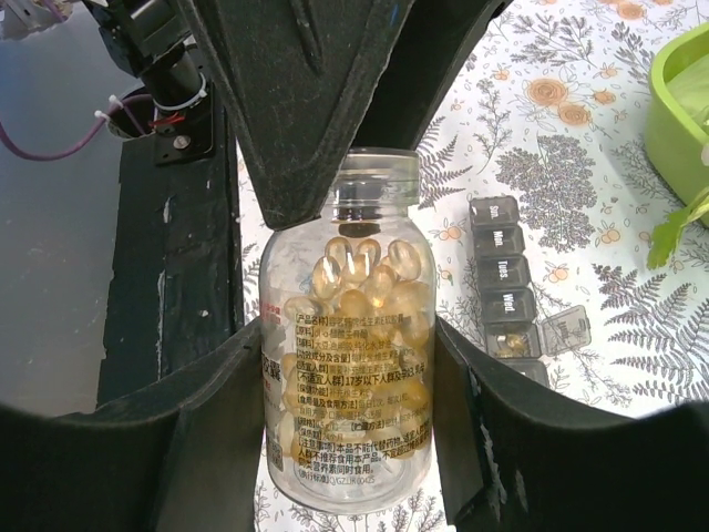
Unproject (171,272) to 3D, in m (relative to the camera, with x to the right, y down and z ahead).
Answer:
(-0.175, 0.001, 0.414)

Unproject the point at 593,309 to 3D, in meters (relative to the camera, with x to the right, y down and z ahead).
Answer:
(0.187, 0.030, 0.338)

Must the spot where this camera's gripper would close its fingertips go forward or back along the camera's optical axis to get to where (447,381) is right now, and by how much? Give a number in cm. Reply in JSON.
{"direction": "back", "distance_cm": 3.5}

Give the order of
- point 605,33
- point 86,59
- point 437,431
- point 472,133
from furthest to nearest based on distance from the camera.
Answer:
point 86,59
point 605,33
point 472,133
point 437,431

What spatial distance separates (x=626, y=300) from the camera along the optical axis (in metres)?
0.338

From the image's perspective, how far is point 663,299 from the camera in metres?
0.334

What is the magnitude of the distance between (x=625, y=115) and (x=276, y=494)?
0.461m

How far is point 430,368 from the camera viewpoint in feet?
0.394

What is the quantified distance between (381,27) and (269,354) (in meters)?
0.082

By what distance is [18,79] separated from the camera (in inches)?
23.93

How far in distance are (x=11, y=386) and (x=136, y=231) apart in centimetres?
17.6

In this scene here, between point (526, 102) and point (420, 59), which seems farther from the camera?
point (526, 102)

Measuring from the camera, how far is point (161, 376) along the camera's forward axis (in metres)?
0.366

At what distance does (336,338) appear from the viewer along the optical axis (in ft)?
0.349

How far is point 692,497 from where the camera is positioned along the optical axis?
36 millimetres

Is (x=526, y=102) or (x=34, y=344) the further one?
(x=526, y=102)

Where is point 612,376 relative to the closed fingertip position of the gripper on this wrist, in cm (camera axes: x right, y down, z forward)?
(18.9, 5.8, 16.5)

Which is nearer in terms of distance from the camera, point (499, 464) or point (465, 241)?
point (499, 464)

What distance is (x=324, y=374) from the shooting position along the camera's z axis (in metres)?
0.107

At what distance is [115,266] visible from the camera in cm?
42.6

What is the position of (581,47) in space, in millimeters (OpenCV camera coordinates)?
(248, -245, 472)

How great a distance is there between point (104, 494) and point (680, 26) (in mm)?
633

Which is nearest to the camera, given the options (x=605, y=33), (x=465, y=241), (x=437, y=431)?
(x=437, y=431)

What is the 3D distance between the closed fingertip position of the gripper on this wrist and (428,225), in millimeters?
262

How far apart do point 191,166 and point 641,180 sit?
44.7 cm

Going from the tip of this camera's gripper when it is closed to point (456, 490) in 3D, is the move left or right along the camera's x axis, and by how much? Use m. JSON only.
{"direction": "right", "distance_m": 0.026}

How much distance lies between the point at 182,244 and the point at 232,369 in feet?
1.190
